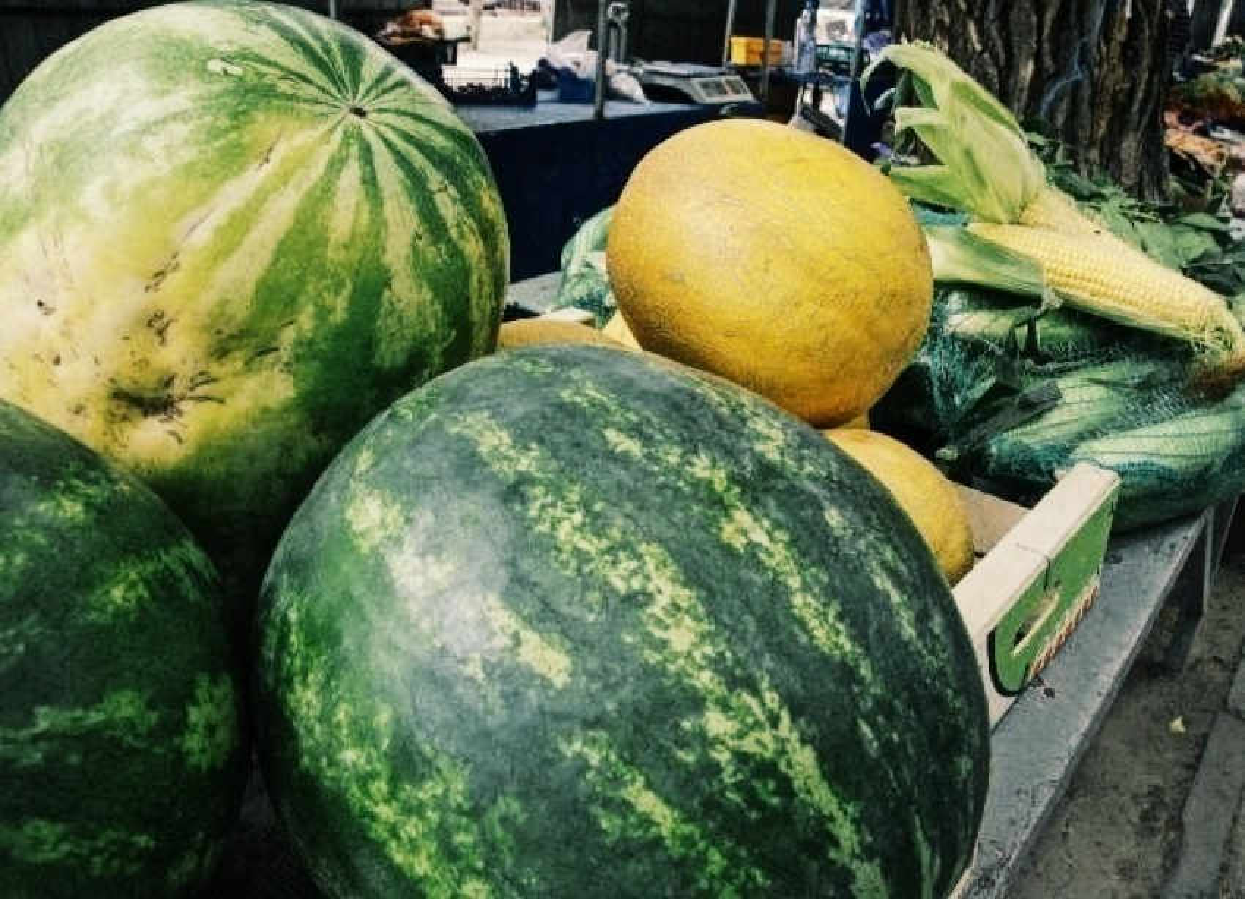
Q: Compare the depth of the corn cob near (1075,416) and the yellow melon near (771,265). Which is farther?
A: corn cob
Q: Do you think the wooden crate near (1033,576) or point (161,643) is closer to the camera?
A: point (161,643)
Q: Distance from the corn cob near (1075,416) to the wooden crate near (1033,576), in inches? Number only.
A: 11.2
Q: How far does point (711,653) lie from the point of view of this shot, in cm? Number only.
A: 87.6
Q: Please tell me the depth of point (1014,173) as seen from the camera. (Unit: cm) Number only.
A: 143.4
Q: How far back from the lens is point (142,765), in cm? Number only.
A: 87.0
